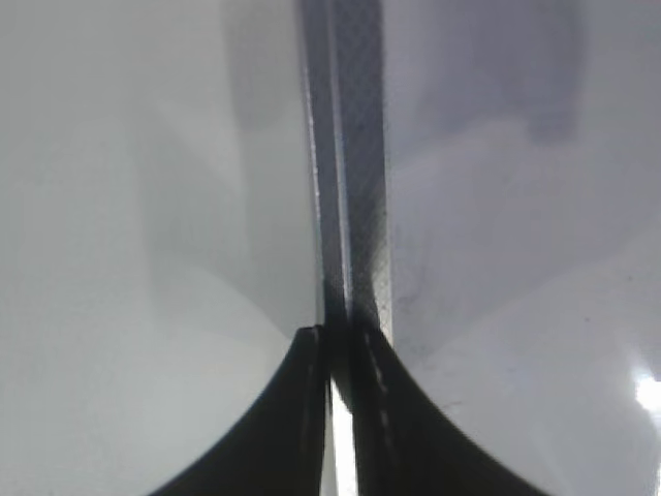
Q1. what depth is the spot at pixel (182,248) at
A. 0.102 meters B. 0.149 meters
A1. A.

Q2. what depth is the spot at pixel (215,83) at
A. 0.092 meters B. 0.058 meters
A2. A.

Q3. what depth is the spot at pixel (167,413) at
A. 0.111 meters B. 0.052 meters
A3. A.

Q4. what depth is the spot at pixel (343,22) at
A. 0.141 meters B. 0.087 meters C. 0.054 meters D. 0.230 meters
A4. B.

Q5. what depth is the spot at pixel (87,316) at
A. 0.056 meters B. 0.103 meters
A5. B.

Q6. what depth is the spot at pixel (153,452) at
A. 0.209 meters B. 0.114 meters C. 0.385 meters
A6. B.

